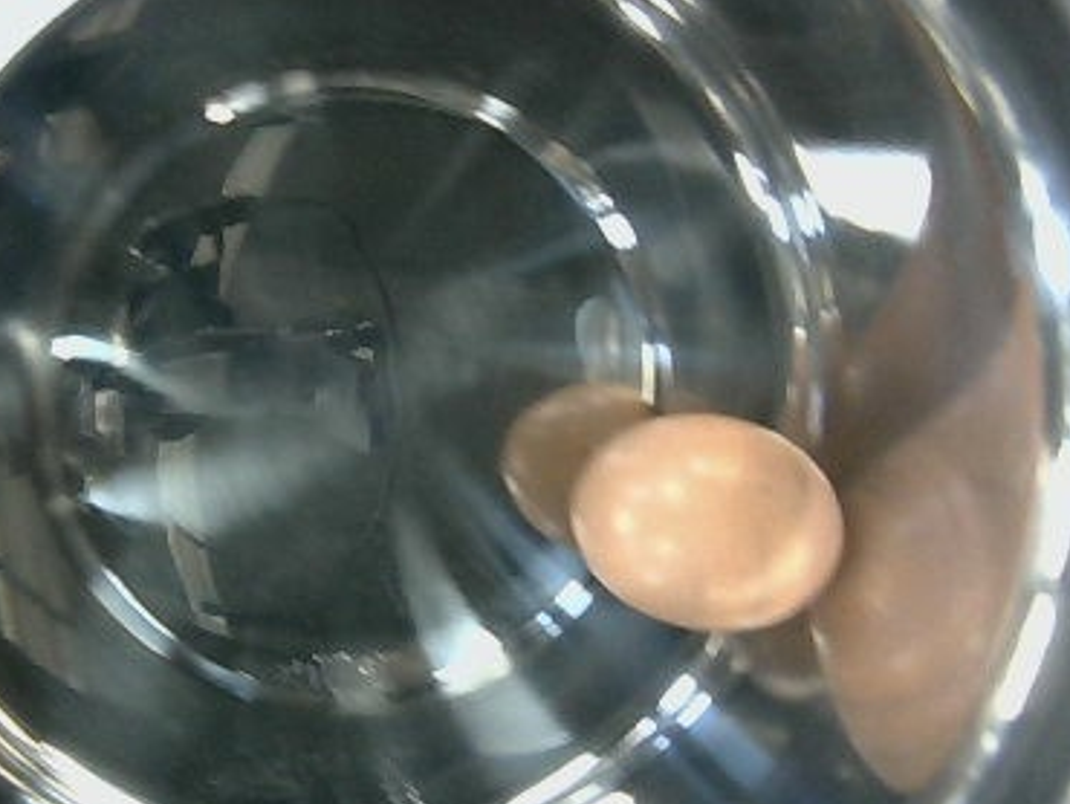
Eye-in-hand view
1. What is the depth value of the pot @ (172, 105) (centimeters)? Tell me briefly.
In this image, the depth of the pot @ (172, 105) is roughly 26.0 cm.
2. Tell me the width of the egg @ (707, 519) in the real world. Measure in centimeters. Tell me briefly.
The egg @ (707, 519) is roughly 5.0 cm across.
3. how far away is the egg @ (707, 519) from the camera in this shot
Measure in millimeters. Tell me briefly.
Looking through the camera, the egg @ (707, 519) is about 247 mm away.
